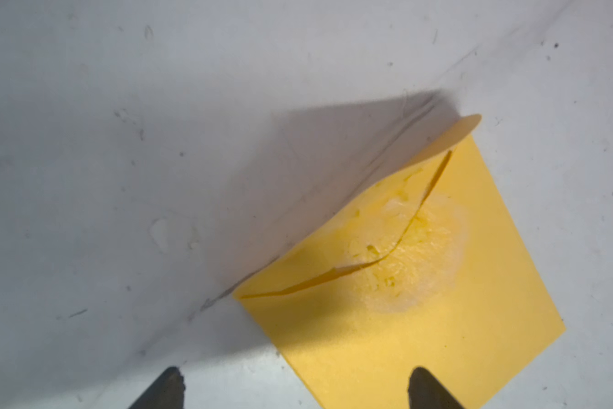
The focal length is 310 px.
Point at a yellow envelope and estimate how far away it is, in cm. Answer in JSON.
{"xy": [409, 286], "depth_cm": 12.8}
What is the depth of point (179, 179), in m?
0.105
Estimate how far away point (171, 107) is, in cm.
10.2
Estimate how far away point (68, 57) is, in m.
0.095
